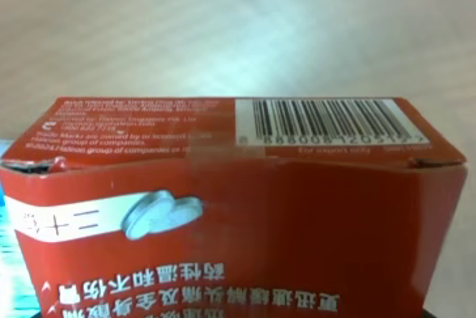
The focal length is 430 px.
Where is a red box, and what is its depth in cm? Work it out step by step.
Pixel: (230, 221)
Opposite edges: (21, 247), (440, 247)
Size in pixels = 440 − 21 = 419 px
Physical size ≈ 6.5 cm
Distance = focal length × physical size ÷ size in pixels = 430 × 6.5 ÷ 419 = 6.7 cm
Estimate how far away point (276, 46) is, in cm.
26.3
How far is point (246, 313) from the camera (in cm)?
7.3
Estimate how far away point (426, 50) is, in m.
0.25
